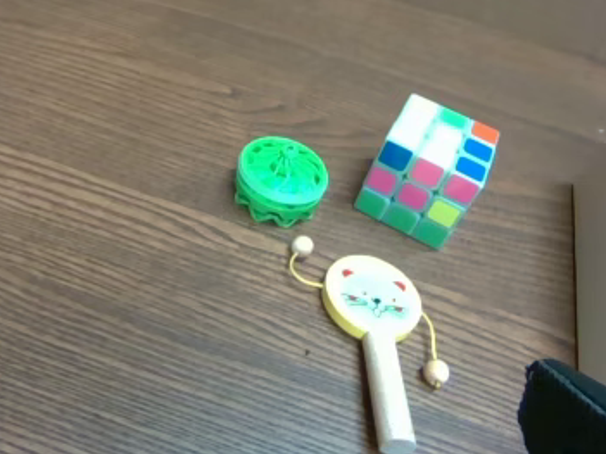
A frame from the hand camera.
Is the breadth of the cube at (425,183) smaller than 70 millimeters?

Yes

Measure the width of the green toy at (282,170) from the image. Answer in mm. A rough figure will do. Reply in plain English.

To grasp the green toy at (282,170), the gripper must open about 49 millimeters.

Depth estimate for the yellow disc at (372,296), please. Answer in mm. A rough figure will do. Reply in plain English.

Measured from the camera, the yellow disc at (372,296) is 279 millimeters away.

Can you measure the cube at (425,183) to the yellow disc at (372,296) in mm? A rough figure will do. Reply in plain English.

The Euclidean distance from the cube at (425,183) to the yellow disc at (372,296) measures 69 millimeters.

